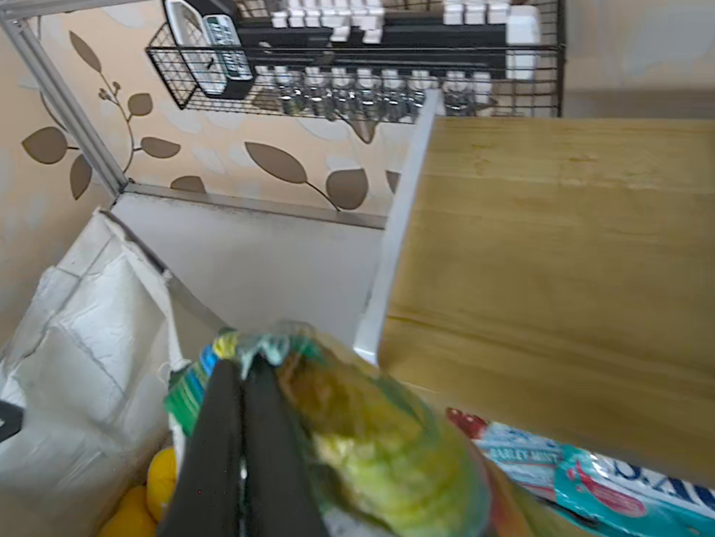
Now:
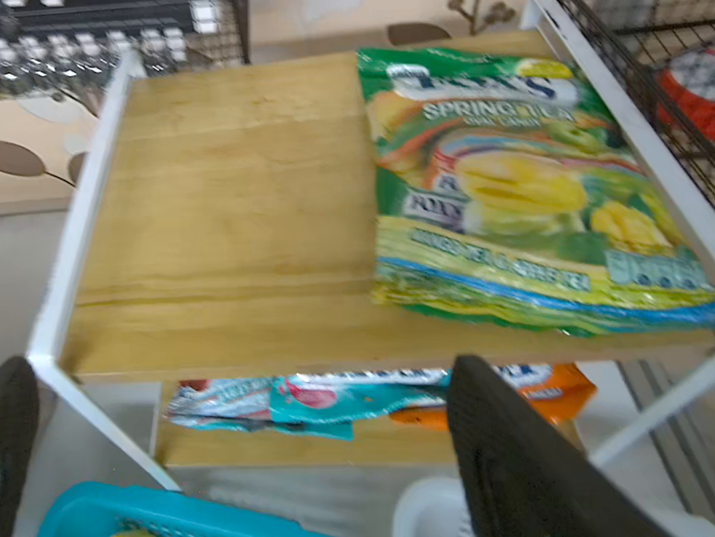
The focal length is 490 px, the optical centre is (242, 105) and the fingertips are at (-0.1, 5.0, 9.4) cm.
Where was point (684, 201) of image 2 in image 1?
out of view
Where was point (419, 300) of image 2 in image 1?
out of view
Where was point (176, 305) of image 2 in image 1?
[484, 345]
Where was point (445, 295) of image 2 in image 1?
out of view
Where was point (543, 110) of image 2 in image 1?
out of view
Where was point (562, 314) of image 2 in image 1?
out of view
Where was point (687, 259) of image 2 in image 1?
out of view
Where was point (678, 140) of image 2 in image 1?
out of view
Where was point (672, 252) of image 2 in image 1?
out of view
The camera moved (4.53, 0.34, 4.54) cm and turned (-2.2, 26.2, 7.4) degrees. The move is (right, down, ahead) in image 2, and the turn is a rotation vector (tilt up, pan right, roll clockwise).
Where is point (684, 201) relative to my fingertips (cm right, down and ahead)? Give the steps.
In image 1: out of view, so can't triangulate
Depth: about 21.0 cm
Right of the camera: about 19.0 cm
Down from the camera: about 3.9 cm
From the fingertips = (right, down, depth) - fingertips = (19.0, 3.9, 21.0) - (-0.1, 5.0, 9.4) = (19.1, -1.1, 11.6) cm
Would the fingertips close on that exact spot? no
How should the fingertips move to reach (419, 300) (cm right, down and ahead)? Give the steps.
In image 1: out of view, so can't triangulate
Depth: about 20.8 cm
Right of the camera: about 7.5 cm
Down from the camera: about 7.8 cm
From the fingertips = (right, down, depth) - fingertips = (7.5, 7.8, 20.8) - (-0.1, 5.0, 9.4) = (7.6, 2.8, 11.4) cm
Would the fingertips close on that exact spot? no
